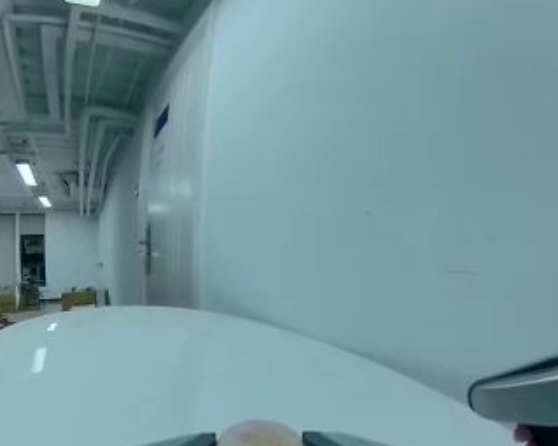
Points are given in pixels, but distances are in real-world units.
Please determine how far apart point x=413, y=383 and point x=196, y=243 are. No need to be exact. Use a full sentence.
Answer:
From point x=413, y=383 to point x=196, y=243 it is 83 cm.
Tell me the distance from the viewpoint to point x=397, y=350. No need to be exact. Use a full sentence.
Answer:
In this image, the depth of point x=397, y=350 is roughly 37 cm.
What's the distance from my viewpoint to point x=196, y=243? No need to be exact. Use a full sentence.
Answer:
The distance from the camera to point x=196, y=243 is 95 cm.
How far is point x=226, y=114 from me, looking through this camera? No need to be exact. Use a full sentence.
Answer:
Measured from the camera, point x=226, y=114 is 90 cm away.
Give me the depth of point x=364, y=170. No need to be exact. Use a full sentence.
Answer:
In this image, the depth of point x=364, y=170 is roughly 48 cm.
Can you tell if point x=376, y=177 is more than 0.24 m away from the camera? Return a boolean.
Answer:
true
